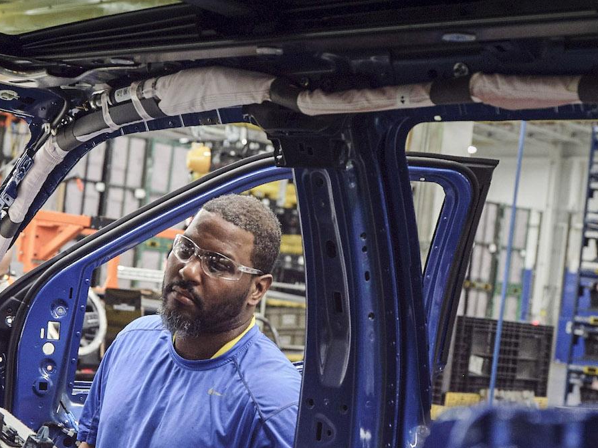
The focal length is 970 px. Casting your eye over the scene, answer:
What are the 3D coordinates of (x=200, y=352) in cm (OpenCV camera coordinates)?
(-32, 41, 307)

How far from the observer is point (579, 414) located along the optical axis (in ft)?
4.28

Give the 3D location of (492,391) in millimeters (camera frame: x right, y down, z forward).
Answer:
(1393, 1221, 7172)

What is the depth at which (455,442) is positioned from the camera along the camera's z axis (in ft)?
3.53

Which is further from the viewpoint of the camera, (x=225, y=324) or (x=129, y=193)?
(x=129, y=193)

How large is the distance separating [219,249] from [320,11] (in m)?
1.13

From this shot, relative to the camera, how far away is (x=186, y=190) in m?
3.20

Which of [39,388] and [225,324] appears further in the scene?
[39,388]

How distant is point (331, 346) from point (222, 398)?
0.43m

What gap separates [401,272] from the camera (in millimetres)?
2669

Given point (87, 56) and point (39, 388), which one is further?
point (39, 388)

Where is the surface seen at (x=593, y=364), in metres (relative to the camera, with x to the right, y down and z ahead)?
(3.50, 1.70, 11.98)

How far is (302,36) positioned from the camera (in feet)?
7.18

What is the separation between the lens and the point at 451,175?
325 cm

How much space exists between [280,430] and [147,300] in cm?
655

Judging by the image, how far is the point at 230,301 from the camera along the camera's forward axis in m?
3.08

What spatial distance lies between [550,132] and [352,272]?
2240 centimetres

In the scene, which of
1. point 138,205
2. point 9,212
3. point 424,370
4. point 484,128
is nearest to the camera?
point 424,370

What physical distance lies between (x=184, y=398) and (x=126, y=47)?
1.06 meters

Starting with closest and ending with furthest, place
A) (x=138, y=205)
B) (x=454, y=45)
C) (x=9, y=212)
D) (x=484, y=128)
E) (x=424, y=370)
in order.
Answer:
(x=454, y=45) < (x=424, y=370) < (x=9, y=212) < (x=138, y=205) < (x=484, y=128)

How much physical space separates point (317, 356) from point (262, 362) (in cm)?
38

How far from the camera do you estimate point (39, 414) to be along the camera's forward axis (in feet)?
12.4

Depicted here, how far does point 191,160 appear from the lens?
10.2 metres
